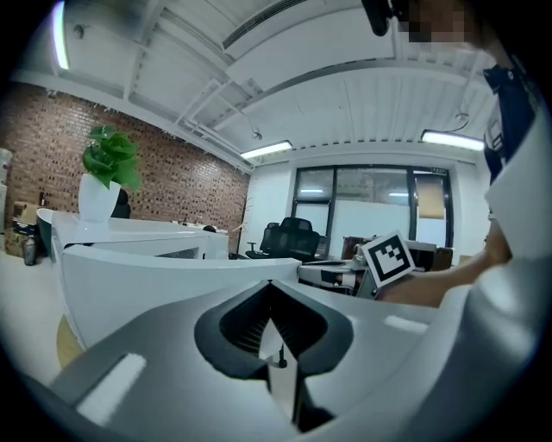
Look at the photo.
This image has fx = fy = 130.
Prompt: how far away is pixel <311, 128> from pixel <331, 276>
Measure in m.
Response: 2.6 metres

Prompt: how far away is pixel <354, 213> from pixel <345, 213>
Measure in m.
Response: 0.2 metres

Prompt: how far away is pixel <241, 185> from pixel <373, 250>
Measure in m.
Response: 3.7 metres

Prompt: Work out how far pixel <324, 165> is from the camera's viewpoint. Measure in m.
Response: 2.8 metres

Prompt: Which sits further from the lens, pixel <345, 213> or pixel <331, 276>?
Response: pixel <345, 213>

Prompt: Compared with pixel <241, 185>, is pixel <354, 213> farther from the camera?
Response: no

Prompt: Pixel <373, 250> closer than pixel <311, 128>?
Response: yes

